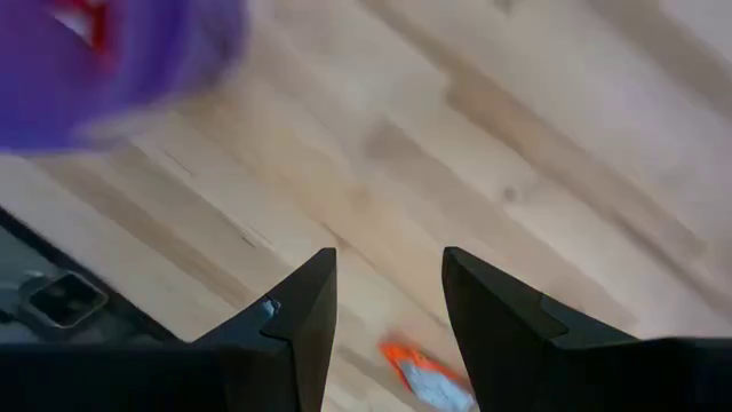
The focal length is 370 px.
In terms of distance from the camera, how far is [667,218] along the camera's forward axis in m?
0.22

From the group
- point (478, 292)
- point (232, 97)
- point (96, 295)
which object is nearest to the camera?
point (478, 292)

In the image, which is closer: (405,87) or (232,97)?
(405,87)

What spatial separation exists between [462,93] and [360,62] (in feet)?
0.21

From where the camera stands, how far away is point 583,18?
19.7 centimetres

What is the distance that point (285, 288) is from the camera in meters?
0.08

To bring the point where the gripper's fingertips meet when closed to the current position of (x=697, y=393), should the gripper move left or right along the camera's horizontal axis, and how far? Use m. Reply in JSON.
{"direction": "right", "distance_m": 0.023}

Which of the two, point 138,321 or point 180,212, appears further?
point 138,321

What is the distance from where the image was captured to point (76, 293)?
31.4cm

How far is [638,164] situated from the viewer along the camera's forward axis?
0.703 feet

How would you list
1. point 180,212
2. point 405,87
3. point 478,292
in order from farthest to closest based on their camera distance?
1. point 180,212
2. point 405,87
3. point 478,292

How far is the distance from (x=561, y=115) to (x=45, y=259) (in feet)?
1.40

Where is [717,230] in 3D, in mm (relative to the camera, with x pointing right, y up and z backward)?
(208, -16, -217)

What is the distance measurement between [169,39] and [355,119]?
4.67 inches

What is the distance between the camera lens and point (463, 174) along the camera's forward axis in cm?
23.8

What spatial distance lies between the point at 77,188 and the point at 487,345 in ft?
1.16

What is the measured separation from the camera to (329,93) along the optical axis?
0.784ft

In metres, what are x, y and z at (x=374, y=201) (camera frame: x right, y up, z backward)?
(0.007, 0.002, -0.257)

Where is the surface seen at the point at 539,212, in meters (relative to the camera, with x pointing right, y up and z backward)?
(0.111, -0.005, -0.236)

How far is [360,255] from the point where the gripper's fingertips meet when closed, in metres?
0.17

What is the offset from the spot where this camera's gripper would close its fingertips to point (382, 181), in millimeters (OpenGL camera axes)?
(2, 34, -142)

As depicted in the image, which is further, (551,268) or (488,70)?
(551,268)

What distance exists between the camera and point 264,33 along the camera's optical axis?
0.23m

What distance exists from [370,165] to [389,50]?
0.236 feet

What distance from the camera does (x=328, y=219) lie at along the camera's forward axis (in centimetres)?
26.9

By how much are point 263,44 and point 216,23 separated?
45 mm

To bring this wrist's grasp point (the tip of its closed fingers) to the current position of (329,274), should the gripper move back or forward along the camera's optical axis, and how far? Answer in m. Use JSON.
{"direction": "back", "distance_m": 0.022}
